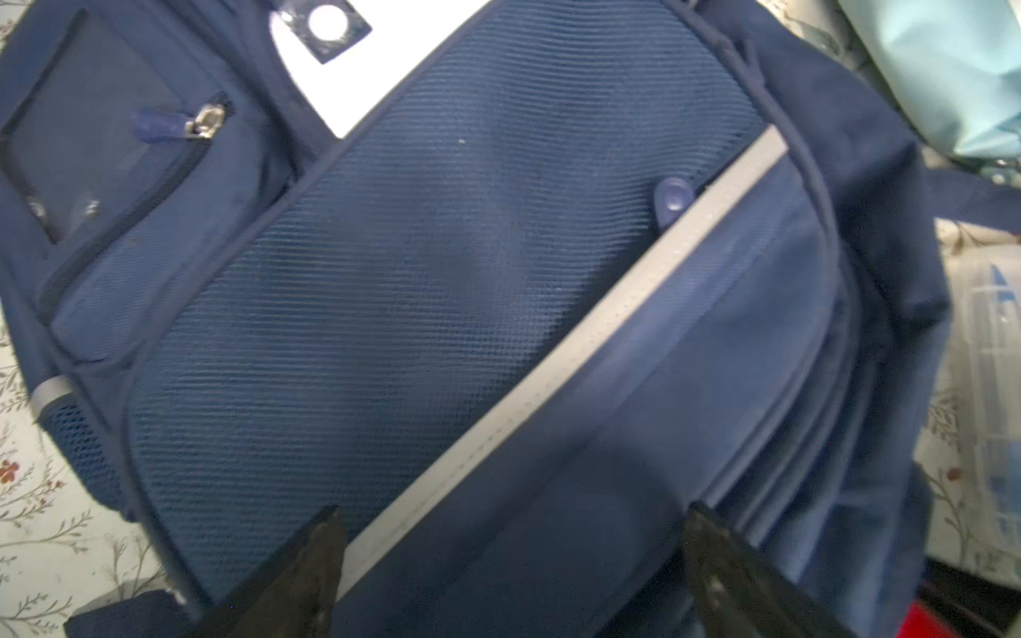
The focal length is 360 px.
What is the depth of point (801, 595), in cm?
6.3
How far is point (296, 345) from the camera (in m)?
0.11
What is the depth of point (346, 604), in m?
0.09
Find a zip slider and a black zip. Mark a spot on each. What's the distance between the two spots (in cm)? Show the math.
Zip slider: at (157, 125), depth: about 13.0 cm
Black zip: at (101, 242), depth: about 12.8 cm
Offset in the image plane: about 4.4 cm
Depth offset = 13.0 - 12.8 = 0.2 cm
Total distance = sqrt(offset in the image plane^2 + depth offset^2) = sqrt(4.4^2 + 0.2^2) = 4.4 cm
